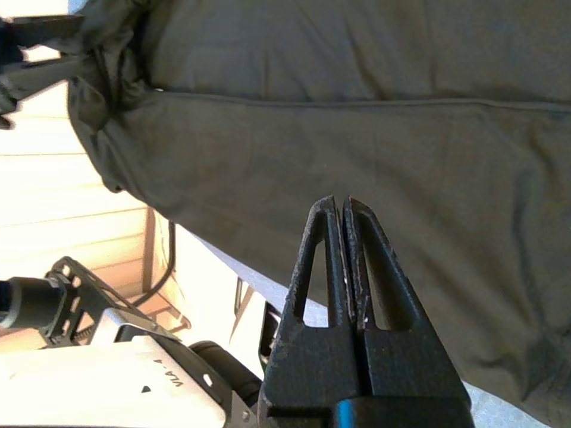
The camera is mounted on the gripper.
How much farther the spot at pixel <276, 244> is than the spot at pixel <454, 315> from the camera: 107 mm.
The spot at pixel <223, 321> has a depth from the camera of 1238 mm.
Behind the spot at pixel <175, 153>, at a greater camera distance, sits the spot at pixel <239, 371>, by 161 mm.
The estimated distance from the spot at pixel <276, 244> to the spot at pixel <175, 153> is 166 mm.
Going straight from the spot at pixel <239, 371> to the spot at pixel <141, 346> covers 145 mm.
From where the picture was taken, the spot at pixel <141, 346> is about 531 mm away.
The range from the camera to the spot at pixel <244, 395> is 525 mm.
